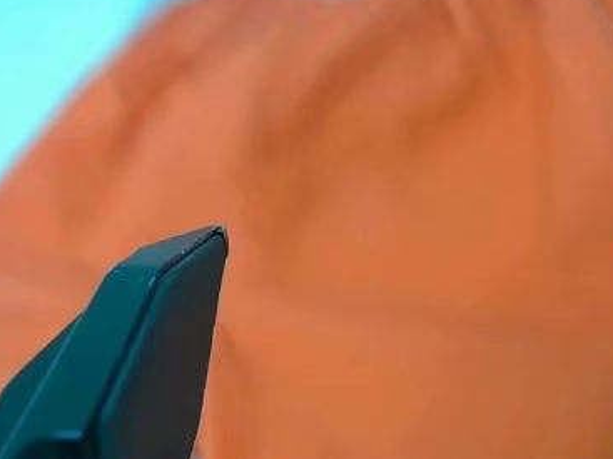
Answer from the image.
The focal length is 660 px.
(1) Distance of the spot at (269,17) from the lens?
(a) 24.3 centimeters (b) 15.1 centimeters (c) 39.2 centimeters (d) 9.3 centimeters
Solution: (c)
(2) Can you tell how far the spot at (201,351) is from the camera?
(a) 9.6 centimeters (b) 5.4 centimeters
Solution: (a)
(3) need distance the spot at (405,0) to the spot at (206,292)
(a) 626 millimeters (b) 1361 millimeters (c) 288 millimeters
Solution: (c)
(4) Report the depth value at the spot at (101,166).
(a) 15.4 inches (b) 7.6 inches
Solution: (a)
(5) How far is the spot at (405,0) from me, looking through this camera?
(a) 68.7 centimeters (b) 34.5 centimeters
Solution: (b)
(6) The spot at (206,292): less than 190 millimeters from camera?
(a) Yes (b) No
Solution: (a)
